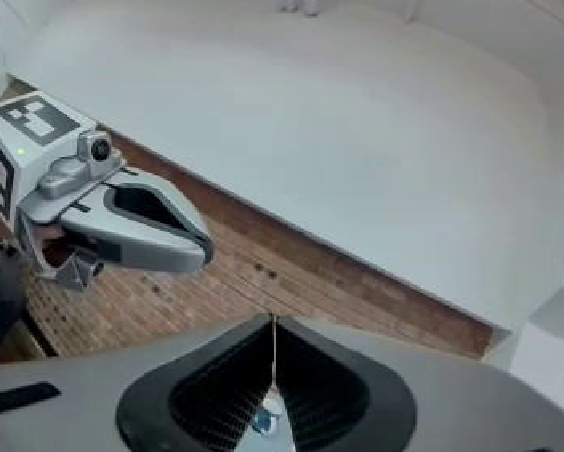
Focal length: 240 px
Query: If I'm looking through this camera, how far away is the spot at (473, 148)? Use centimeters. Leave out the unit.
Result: 100.4
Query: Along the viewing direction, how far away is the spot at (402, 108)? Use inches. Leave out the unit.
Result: 42.3
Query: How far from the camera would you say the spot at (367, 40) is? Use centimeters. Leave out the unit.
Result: 119.9
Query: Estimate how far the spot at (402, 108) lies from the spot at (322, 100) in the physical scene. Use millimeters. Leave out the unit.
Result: 417
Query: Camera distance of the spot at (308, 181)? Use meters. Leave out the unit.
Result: 1.013
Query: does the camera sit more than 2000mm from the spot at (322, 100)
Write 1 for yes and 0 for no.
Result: 0
